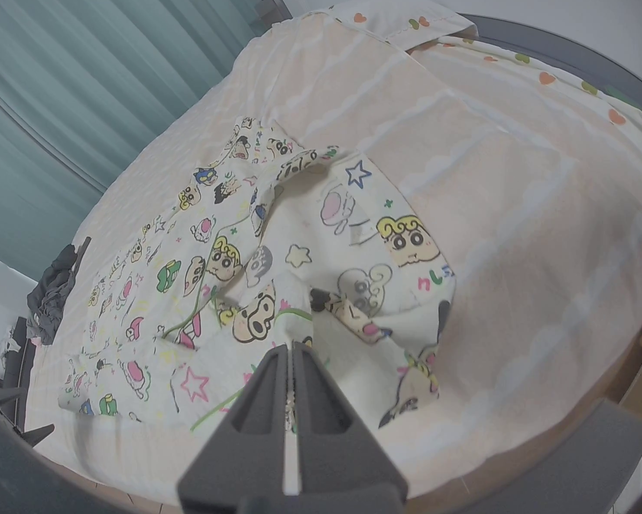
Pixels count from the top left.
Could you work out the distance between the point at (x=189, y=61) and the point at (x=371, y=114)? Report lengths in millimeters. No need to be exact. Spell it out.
one thousand four hundred eighty-six millimetres
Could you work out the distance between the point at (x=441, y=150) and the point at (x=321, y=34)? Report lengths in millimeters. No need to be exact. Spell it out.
two hundred eighty-three millimetres
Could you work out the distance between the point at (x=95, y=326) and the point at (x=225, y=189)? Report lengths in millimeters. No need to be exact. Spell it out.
three hundred eighty-eight millimetres
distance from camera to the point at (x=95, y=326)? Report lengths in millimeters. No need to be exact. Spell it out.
two hundred ninety-eight millimetres
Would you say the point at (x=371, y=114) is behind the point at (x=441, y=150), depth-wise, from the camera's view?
yes
